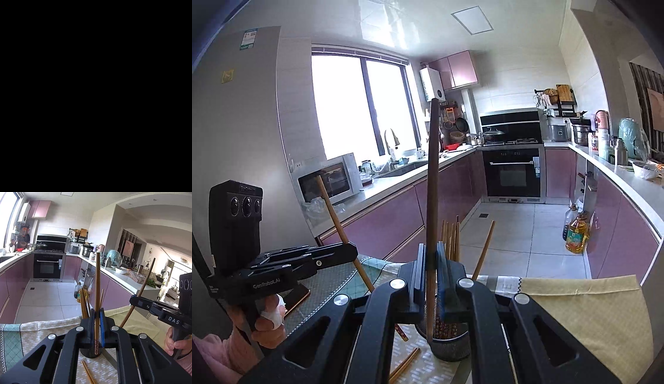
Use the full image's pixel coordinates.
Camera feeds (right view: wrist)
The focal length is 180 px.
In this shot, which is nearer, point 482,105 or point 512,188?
point 512,188

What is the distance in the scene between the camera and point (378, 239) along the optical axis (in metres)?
0.974

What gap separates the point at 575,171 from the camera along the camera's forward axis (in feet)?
4.913

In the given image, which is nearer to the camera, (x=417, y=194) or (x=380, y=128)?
(x=417, y=194)

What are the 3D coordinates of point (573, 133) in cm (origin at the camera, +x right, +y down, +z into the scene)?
(167.5, -82.1, 148.4)

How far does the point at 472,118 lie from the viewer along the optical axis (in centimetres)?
253.7

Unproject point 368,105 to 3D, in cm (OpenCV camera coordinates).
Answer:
(-64.5, -105.0, 164.5)

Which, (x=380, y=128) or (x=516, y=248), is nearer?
(x=516, y=248)

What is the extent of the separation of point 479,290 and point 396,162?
176.2cm

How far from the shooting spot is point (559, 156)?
5.505 ft

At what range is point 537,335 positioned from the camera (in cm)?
4.3

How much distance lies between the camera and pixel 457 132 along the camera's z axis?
263.7cm

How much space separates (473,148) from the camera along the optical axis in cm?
217.8

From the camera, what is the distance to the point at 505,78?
6.699 ft

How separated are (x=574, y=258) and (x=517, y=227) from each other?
2.434 ft

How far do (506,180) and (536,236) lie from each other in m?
0.922

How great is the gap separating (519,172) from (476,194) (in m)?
0.653
